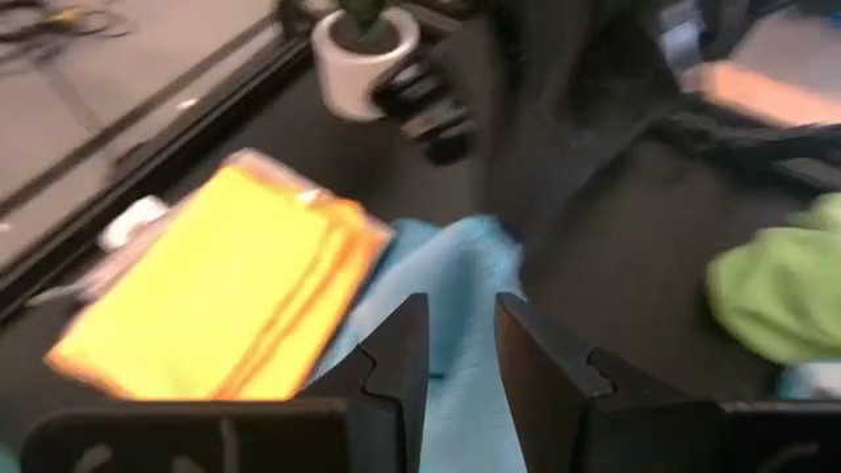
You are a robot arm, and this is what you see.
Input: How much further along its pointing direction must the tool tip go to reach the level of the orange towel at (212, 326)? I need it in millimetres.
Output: 173 mm.
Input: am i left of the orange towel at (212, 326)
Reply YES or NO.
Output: NO.
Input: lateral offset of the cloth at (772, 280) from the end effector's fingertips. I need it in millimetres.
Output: 264 mm to the right.
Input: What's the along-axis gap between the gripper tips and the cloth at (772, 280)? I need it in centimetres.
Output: 20.5 cm.
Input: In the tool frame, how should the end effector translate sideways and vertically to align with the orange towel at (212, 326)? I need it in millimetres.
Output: 166 mm to the left, then 110 mm down.
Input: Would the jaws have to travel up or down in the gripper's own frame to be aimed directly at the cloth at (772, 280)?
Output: Down.
